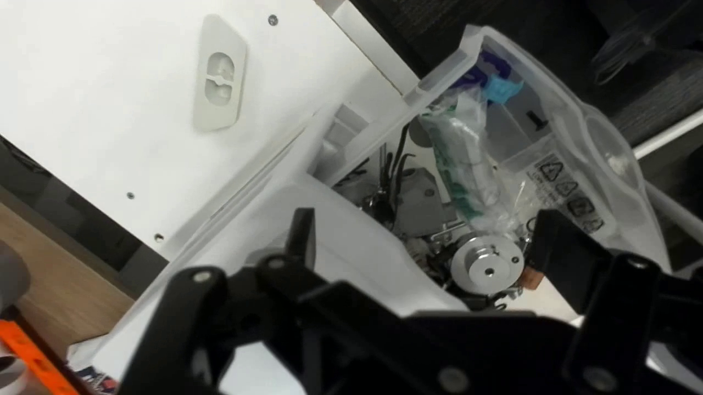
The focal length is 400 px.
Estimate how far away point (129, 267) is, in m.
1.08
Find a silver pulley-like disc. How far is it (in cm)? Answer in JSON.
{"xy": [488, 264], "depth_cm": 23.9}
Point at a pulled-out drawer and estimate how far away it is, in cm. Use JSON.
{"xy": [582, 131], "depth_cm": 17.6}
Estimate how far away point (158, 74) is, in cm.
33.9
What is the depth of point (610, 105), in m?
1.06
